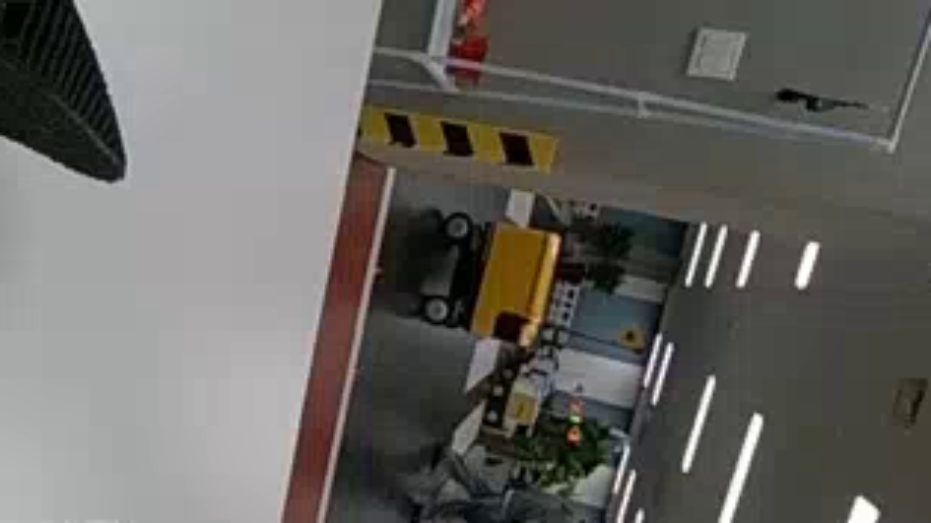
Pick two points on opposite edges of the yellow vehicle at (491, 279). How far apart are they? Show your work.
Actual span ≈ 71.9 cm
Edge pixels: (478, 335), (505, 222)
Apparent span = √((505 − 478)² + (335 − 222)²) = 116 px
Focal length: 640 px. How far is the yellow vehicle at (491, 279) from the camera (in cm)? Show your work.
Depth = focal length × actual span ÷ apparent span = 640 × 71.9 ÷ 116 = 396.7 cm
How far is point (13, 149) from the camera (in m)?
0.23
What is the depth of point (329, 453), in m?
3.21
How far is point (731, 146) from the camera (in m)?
1.77
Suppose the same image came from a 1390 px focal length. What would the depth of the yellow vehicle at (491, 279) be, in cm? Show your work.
Depth = focal length × actual span ÷ apparent span = 1390 × 71.9 ÷ 116 = 861.6 cm
